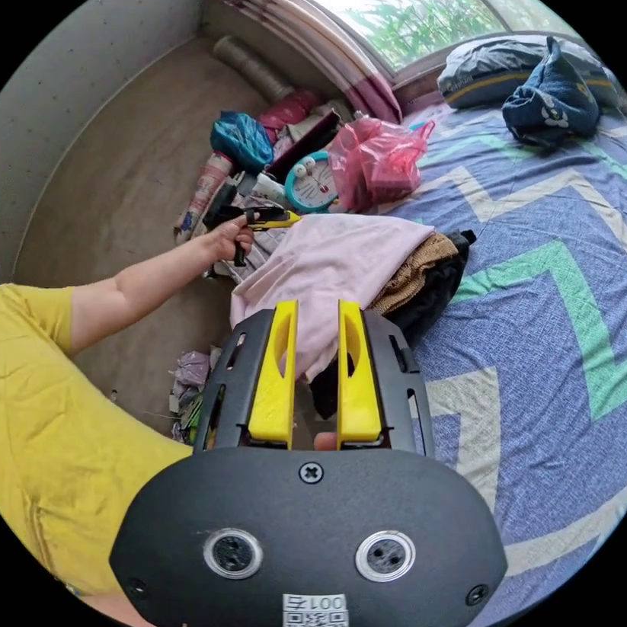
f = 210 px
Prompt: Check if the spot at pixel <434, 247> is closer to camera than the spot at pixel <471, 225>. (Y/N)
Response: Y

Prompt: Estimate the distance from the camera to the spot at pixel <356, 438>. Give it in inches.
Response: The spot at pixel <356, 438> lies at roughly 2.4 inches from the camera.

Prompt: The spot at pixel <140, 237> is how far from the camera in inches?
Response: From the viewpoint of this photo, the spot at pixel <140, 237> is 48.6 inches away.

